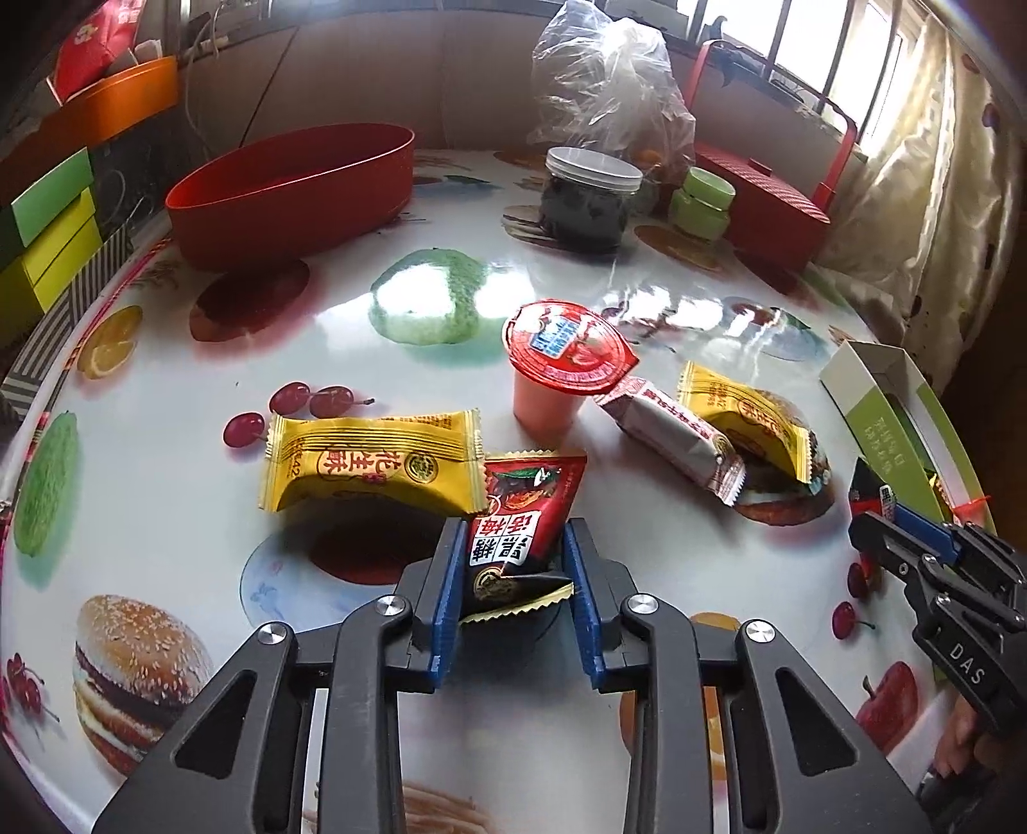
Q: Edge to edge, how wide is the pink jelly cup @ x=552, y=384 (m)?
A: 0.049 m
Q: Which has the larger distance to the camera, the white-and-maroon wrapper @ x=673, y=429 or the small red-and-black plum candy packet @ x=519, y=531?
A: The white-and-maroon wrapper
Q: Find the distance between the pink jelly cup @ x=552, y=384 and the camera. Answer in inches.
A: 4.8 in
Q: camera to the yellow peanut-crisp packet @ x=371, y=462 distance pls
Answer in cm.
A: 12.1 cm
